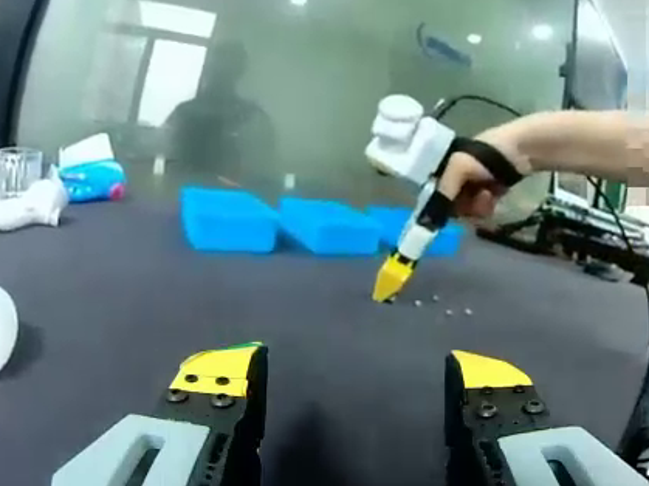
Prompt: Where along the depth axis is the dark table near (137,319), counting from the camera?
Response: 23.2 centimetres

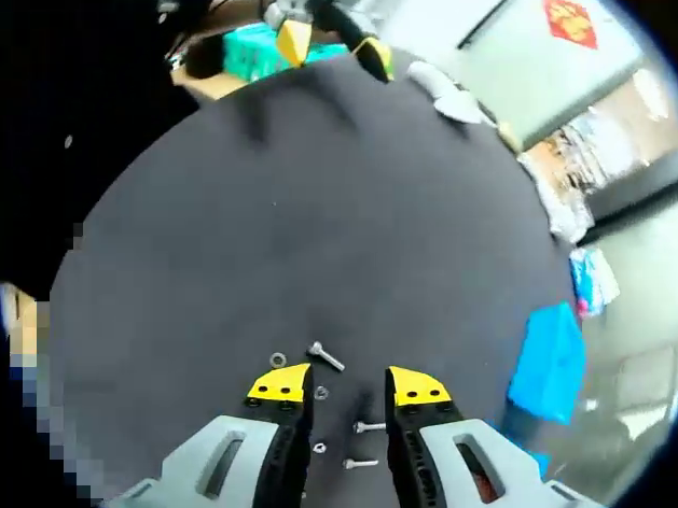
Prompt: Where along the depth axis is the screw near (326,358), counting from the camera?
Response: 12.3 centimetres

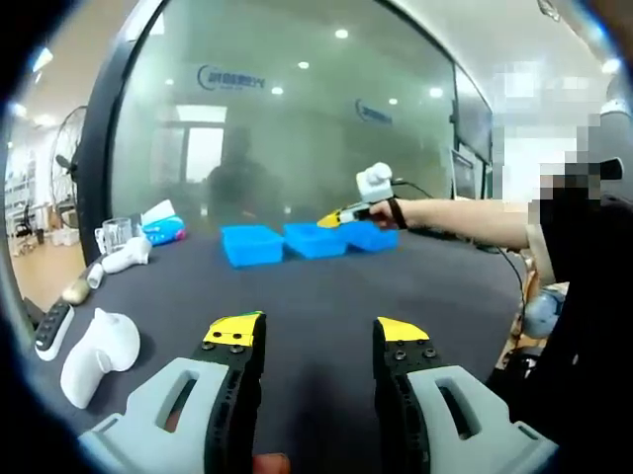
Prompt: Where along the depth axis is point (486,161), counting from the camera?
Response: 85.1 centimetres

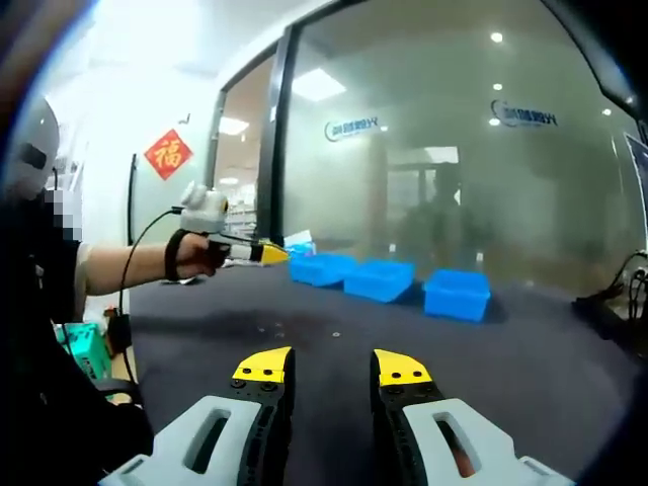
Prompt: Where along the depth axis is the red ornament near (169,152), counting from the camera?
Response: 122.1 centimetres

